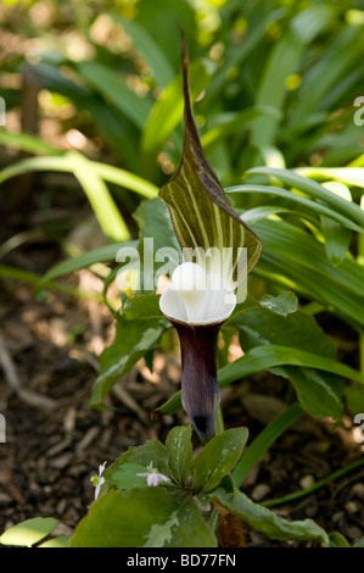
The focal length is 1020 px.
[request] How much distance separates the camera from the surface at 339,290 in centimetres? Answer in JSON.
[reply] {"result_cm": 60.2}
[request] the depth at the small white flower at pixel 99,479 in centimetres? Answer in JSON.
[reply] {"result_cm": 49.9}
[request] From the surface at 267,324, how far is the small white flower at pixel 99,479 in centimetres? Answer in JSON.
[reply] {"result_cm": 15.2}
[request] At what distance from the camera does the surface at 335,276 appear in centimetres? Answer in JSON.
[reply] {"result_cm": 58.9}
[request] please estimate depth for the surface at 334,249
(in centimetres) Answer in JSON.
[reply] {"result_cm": 56.6}
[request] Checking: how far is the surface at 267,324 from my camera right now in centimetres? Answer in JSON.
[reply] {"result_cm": 59.7}
